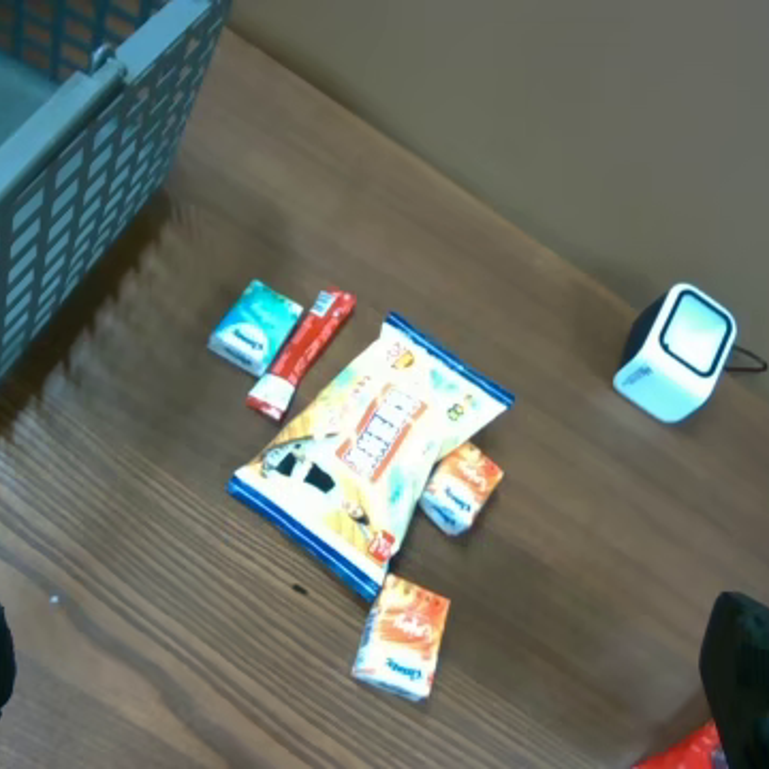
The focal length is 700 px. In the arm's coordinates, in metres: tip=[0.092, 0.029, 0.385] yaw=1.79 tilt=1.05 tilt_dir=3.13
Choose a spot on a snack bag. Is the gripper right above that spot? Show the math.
Snack bag: pixel (336, 479)
Spot straight below the gripper: (109, 761)
Gap right in the image ≈ 0.132 m
Gap up in the image ≈ 0.197 m
Image right, in the arm's axes = (cos(yaw), sin(yaw)) = (cos(1.79), sin(1.79)) = (-0.217, 0.976)
Image up, in the arm's axes = (-sin(yaw), cos(yaw)) = (-0.976, -0.217)
Move = gap right × image right + gap up × image up = 0.132 × (-0.217, 0.976) + 0.197 × (-0.976, -0.217) = (-0.221, 0.086) m
Goal = tip + move = (0.092, 0.029) + (-0.221, 0.086) = (-0.129, 0.115) m
Length of the move = √((-0.221)² + 0.086²) = 0.237 m
Lined up (within 0.02 m)? 0.237 ≥ 0.02, so no
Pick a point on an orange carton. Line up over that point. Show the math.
Orange carton: pixel (402, 639)
Spot straight below the gripper: (109, 761)
Gap right in the image ≈ 0.184 m
Gap up in the image ≈ 0.081 m
Image right, in the arm's axes = (cos(yaw), sin(yaw)) = (cos(1.79), sin(1.79)) = (-0.217, 0.976)
Image up, in the arm's axes = (-sin(yaw), cos(yaw)) = (-0.976, -0.217)
Move = gap right × image right + gap up × image up = 0.184 × (-0.217, 0.976) + 0.081 × (-0.976, -0.217) = (-0.119, 0.162) m
Goal = tip + move = (0.092, 0.029) + (-0.119, 0.162) = (-0.027, 0.191) m
Length of the move = √((-0.119)² + 0.162²) = 0.201 m
Lined up before the move (within 0.02 m)? 0.201 ≥ 0.02, so no
